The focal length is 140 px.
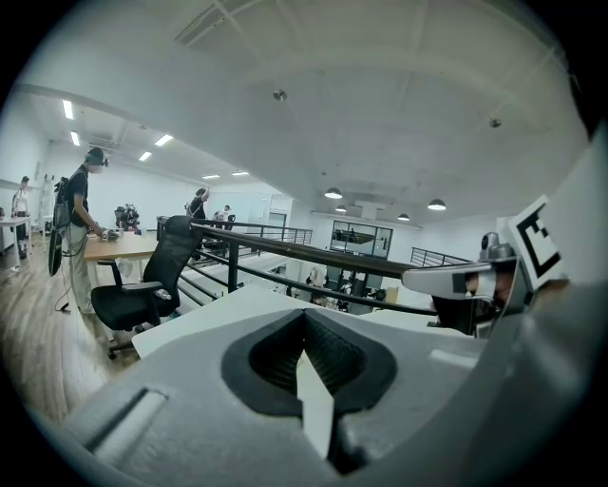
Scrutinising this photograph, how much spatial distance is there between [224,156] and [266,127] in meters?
1.186

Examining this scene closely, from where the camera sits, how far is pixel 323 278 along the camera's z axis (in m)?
8.138

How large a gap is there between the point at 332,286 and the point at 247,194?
21.791 ft

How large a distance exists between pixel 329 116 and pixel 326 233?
5.605 m

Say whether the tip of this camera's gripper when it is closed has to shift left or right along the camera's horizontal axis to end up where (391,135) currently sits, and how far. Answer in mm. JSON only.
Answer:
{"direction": "right", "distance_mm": 1978}

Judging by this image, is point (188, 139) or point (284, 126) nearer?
point (188, 139)

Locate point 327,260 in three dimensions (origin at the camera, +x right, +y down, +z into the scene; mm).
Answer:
(120, 92, 723)

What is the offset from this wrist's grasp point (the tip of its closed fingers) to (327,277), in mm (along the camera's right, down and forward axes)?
(1350, 1973, 7986)

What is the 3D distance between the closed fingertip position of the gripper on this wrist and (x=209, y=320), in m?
0.495

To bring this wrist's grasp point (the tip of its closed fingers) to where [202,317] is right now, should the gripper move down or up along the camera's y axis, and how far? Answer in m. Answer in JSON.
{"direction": "down", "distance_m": 0.209}

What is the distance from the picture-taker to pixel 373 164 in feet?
12.383

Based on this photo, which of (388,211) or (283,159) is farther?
(388,211)

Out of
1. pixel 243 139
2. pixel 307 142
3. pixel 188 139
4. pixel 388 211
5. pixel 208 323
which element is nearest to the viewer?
pixel 208 323

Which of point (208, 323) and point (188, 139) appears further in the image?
point (188, 139)

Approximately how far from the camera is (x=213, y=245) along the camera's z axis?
2.912 m

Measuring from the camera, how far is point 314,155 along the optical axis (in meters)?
3.901

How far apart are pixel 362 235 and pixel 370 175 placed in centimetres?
347.8

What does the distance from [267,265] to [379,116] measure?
4502mm

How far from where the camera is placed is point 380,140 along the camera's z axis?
2760mm

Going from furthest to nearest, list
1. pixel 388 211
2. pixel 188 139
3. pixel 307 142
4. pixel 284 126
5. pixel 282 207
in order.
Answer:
pixel 388 211
pixel 282 207
pixel 307 142
pixel 284 126
pixel 188 139

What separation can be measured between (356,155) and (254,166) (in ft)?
9.221

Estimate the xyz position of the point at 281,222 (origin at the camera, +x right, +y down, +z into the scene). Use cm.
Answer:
(-90.5, -82.8, 579.0)

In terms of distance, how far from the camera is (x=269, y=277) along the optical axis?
87.9 centimetres

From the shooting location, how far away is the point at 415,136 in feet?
7.409

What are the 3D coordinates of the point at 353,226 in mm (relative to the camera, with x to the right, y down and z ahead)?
(2624, -810, 7258)

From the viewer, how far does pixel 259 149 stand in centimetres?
274.9

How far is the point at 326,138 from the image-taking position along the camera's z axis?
121.42 inches
